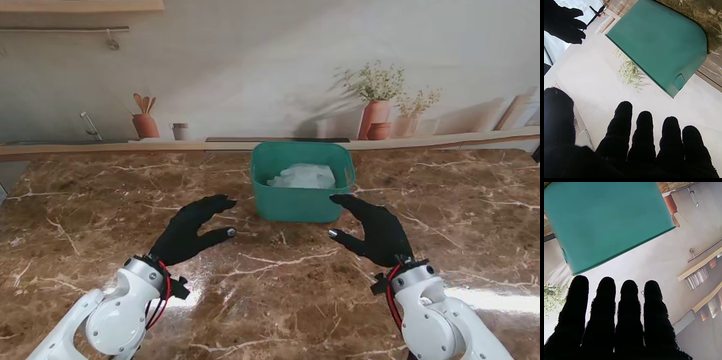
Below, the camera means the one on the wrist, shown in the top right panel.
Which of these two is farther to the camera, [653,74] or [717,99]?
[717,99]

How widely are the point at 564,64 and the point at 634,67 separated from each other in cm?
62.5

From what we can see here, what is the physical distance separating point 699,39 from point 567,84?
0.916 metres

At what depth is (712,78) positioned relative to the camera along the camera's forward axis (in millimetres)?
488

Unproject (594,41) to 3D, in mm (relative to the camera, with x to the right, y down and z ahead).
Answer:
(-282, -353, 998)

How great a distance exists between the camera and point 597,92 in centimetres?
82.4

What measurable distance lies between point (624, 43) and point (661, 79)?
126 mm

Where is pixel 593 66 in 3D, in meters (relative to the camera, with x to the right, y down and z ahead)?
(-0.262, -0.150, 0.909)

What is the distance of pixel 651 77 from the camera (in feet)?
0.886

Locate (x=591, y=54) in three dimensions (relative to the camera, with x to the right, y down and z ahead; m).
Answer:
(-0.292, -0.248, 0.964)

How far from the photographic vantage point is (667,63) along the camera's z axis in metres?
0.270

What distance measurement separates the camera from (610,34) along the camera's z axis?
35.2cm

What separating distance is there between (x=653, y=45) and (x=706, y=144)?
17.17 inches

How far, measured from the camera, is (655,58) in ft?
0.907

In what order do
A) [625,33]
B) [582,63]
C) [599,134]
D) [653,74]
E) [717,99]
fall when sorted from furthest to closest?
[582,63] > [599,134] > [717,99] > [625,33] > [653,74]

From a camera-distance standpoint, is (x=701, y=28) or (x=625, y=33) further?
(x=625, y=33)

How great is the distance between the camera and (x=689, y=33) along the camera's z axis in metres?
0.270

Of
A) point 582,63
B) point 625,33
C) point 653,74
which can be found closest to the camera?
point 653,74

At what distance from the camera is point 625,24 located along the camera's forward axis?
34.1 cm

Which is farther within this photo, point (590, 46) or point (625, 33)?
point (590, 46)

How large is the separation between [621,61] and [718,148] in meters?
0.632

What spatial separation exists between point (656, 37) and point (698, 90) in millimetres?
400

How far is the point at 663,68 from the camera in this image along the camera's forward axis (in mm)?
270
